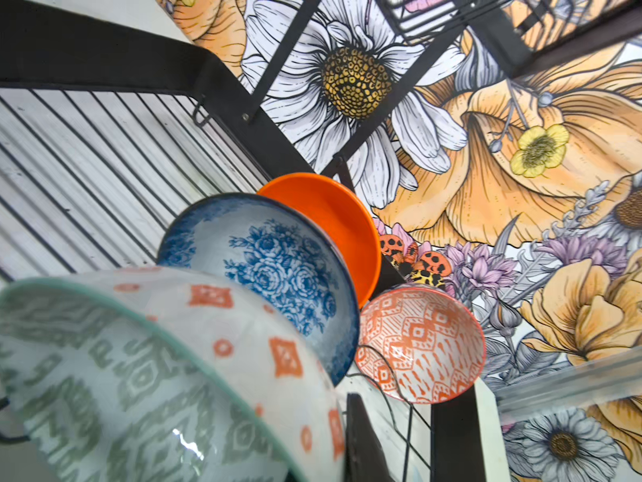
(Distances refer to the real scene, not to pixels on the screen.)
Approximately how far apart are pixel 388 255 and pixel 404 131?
7.41 inches

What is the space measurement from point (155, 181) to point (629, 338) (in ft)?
2.116

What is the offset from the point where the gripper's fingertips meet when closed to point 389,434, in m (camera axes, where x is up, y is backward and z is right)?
(-0.102, -0.132, 0.056)

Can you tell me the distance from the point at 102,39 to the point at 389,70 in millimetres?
300

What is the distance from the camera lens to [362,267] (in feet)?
0.652

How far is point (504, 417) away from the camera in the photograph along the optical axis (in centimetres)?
46.8

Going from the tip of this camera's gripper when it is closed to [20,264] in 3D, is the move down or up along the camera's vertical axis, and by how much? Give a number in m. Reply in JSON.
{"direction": "up", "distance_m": 0.044}

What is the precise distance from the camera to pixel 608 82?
291mm

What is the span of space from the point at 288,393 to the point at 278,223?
92mm

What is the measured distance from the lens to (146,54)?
234mm

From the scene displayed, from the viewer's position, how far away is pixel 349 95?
39.4 centimetres

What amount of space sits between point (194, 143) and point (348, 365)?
0.244 metres

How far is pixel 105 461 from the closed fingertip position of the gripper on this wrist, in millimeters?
84

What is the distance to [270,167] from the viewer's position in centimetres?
29.5

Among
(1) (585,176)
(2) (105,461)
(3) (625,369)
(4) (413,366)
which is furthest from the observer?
(3) (625,369)

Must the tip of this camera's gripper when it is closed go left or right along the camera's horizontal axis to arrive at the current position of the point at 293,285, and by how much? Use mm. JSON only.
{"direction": "left", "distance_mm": 20}

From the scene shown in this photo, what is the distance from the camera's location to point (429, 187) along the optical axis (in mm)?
400

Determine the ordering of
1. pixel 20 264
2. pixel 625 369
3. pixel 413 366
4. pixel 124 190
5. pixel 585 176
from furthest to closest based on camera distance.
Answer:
pixel 625 369
pixel 585 176
pixel 413 366
pixel 124 190
pixel 20 264

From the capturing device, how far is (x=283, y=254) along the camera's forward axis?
0.492ft

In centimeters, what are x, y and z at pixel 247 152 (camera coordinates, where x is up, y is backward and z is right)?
(8.7, -29.9, -7.7)

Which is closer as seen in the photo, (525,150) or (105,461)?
(105,461)

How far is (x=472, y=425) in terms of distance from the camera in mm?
224

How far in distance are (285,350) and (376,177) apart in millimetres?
388

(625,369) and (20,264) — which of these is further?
(625,369)

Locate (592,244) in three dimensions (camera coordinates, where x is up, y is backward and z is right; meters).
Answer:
(-0.005, -0.349, 0.375)

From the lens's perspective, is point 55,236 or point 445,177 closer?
point 55,236

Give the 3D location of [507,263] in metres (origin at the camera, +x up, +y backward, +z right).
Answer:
(-0.034, -0.399, 0.291)
